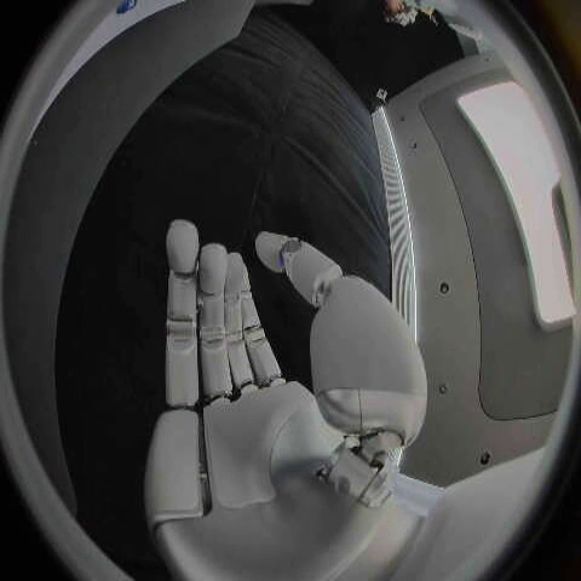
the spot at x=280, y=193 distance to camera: 0.773 meters
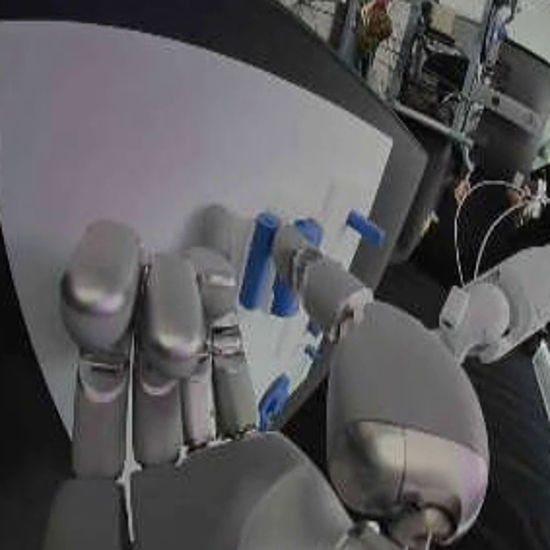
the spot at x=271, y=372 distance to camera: 0.321 meters
